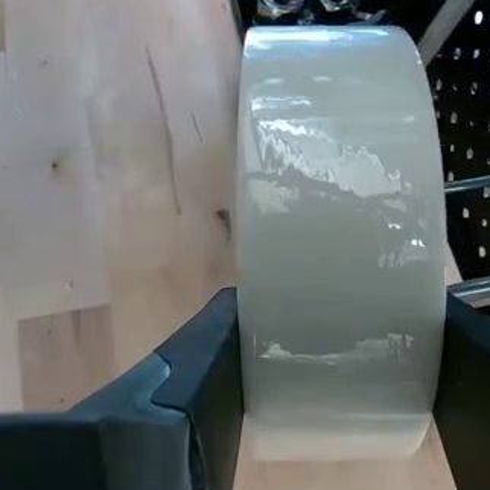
| the pale tape roll end-to-end length (inches) | 4 |
